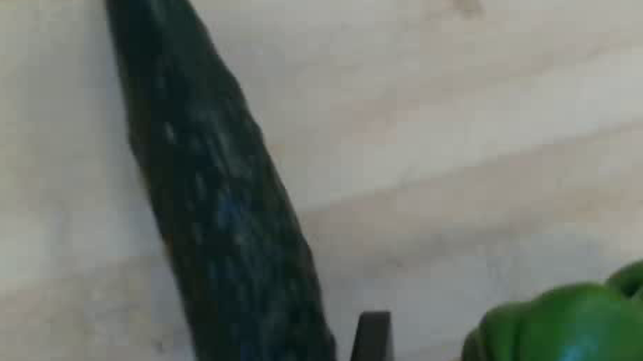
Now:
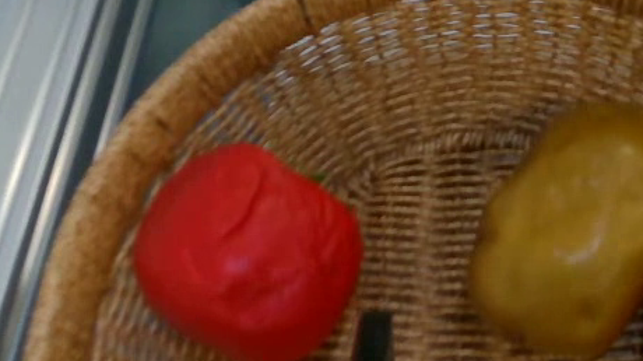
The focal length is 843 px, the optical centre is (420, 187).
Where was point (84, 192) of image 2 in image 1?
out of view
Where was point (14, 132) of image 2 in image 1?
out of view
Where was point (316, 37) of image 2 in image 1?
out of view
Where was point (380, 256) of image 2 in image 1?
out of view
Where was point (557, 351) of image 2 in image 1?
out of view
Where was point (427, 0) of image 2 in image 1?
out of view
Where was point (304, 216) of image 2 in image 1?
out of view
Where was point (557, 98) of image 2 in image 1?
out of view
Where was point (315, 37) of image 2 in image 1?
out of view
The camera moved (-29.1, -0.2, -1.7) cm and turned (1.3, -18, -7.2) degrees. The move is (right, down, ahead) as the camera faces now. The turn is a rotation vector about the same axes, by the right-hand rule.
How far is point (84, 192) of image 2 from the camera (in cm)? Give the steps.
In image 1: out of view, so can't triangulate
Estimated depth: about 29.2 cm
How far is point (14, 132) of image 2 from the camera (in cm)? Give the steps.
In image 1: out of view, so can't triangulate
Estimated depth: about 42.1 cm
